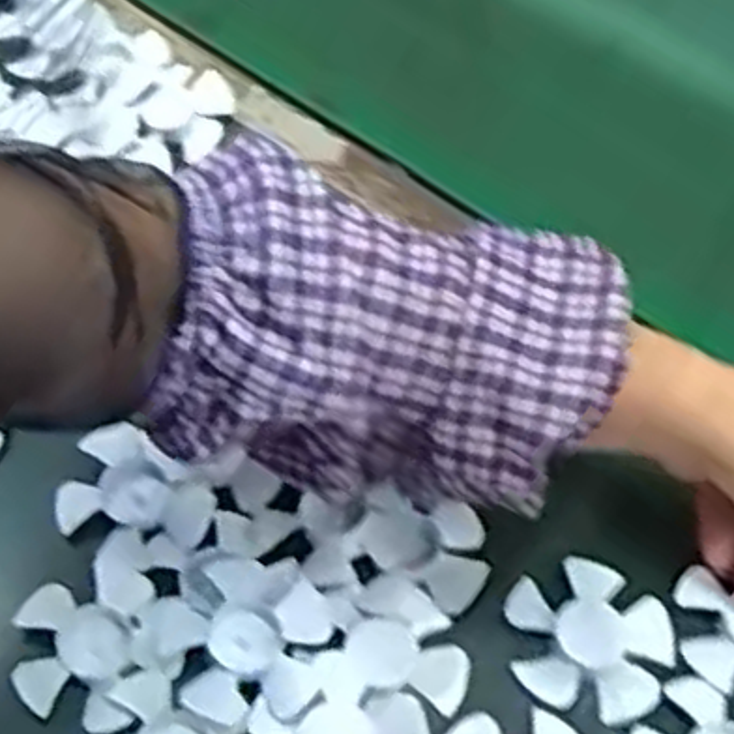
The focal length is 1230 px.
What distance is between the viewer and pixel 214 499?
1.850 ft

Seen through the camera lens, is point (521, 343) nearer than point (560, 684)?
Yes

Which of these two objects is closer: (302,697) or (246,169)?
(246,169)

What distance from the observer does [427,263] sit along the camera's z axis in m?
0.450

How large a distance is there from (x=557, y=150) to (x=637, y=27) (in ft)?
0.341

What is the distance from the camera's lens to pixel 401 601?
21.36 inches

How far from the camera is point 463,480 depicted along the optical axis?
464 mm

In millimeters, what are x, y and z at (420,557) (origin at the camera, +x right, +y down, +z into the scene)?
(24, 86, 556)

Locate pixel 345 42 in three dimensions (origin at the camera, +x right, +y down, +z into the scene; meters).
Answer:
(-0.015, -0.221, 0.851)

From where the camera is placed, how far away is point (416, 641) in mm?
531

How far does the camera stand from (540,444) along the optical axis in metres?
0.443

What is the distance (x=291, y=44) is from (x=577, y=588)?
0.464 meters

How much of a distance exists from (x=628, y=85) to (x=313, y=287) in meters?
0.435

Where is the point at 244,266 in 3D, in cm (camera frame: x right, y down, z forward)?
(-4.2, -3.4, 41.8)

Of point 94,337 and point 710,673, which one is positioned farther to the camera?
point 710,673

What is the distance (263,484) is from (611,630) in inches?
6.83

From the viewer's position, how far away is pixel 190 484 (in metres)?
0.565

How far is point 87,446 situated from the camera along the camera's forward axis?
558 millimetres

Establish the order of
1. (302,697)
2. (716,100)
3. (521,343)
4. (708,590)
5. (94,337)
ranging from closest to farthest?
1. (94,337)
2. (521,343)
3. (302,697)
4. (708,590)
5. (716,100)

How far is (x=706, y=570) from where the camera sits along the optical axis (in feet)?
1.858

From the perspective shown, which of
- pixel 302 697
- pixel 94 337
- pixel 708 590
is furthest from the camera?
pixel 708 590

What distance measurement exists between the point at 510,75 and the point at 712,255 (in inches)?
6.91

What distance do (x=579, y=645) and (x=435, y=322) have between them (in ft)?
0.584
